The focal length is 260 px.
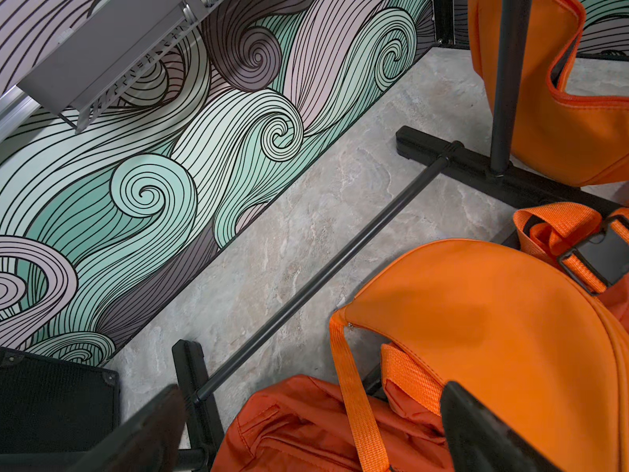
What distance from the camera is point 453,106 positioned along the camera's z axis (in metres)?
0.541

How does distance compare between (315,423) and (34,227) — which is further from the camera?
(34,227)

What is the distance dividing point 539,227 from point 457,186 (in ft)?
0.534

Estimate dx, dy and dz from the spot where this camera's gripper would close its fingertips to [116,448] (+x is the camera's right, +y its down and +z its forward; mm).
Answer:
(-47, -4, -32)

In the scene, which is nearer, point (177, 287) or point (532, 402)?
point (532, 402)

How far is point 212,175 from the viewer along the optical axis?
0.572 metres

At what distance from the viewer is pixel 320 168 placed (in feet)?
2.036

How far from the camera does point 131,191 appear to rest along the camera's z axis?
504mm

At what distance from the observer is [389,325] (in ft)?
0.997

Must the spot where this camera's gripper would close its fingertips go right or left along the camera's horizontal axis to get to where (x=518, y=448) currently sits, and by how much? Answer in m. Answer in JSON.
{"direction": "right", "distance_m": 0.049}

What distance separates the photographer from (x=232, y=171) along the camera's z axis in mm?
592

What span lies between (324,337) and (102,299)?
502 mm

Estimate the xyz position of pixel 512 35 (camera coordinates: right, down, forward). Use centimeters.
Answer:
(18.5, -17.5, 25.3)

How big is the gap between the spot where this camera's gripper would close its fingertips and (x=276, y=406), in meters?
0.260

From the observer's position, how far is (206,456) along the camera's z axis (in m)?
0.358

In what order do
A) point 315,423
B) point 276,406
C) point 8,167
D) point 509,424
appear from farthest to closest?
point 8,167 > point 276,406 > point 315,423 > point 509,424

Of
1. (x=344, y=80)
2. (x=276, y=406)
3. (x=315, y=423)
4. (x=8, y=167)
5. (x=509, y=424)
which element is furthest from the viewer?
(x=344, y=80)

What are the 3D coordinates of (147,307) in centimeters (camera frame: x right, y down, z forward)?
(-40.3, 16.1, 62.8)

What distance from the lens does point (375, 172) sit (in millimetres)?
537

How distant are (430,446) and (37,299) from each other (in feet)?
2.284

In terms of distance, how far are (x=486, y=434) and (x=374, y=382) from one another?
11.05 inches

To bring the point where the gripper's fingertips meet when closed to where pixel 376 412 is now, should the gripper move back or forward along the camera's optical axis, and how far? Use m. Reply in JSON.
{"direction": "forward", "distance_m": 0.177}

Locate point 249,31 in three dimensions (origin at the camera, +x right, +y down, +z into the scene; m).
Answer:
(-0.117, -0.347, 0.484)

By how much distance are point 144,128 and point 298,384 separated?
473mm

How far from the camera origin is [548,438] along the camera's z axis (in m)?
0.198

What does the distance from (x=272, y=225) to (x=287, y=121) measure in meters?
0.225
